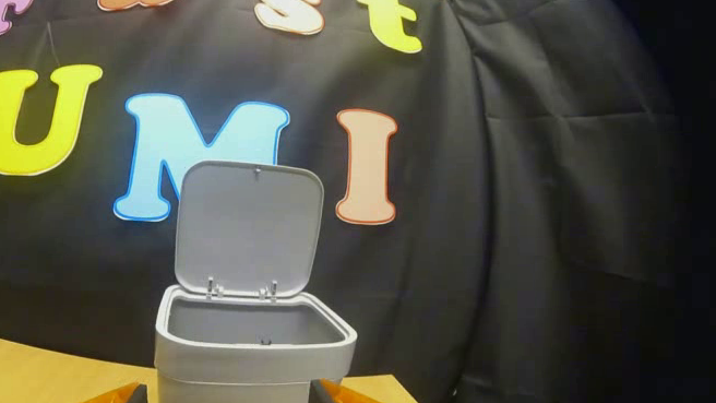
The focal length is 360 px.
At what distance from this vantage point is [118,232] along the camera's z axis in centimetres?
54.7

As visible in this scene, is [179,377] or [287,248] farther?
[287,248]

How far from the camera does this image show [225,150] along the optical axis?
0.652m

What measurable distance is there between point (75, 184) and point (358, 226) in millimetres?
615

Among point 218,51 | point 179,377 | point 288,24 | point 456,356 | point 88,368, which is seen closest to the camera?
point 179,377

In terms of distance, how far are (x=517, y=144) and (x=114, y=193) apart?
0.985m

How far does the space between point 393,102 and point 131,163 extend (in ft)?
2.076

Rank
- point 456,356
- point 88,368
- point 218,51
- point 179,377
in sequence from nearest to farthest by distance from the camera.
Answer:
point 179,377 → point 88,368 → point 218,51 → point 456,356

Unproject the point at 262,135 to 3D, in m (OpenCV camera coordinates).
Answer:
(-0.190, -0.156, 0.690)

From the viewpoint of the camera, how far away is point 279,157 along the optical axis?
707mm

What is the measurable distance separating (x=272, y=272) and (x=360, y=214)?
14.34 inches

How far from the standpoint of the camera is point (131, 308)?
550 millimetres

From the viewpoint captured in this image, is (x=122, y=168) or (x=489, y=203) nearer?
(x=122, y=168)

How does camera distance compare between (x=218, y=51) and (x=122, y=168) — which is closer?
(x=122, y=168)

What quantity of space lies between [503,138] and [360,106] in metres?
0.422

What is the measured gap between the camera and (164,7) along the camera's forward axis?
2.009ft

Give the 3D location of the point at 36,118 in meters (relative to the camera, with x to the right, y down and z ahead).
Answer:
(-0.625, -0.228, 0.466)

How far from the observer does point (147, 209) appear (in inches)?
22.57

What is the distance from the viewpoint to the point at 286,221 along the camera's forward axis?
460 mm

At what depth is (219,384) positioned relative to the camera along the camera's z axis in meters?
0.243

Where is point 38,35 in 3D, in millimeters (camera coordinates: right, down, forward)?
(-661, -488, 459)

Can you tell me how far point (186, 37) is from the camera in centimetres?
63.3

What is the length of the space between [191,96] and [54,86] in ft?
1.030
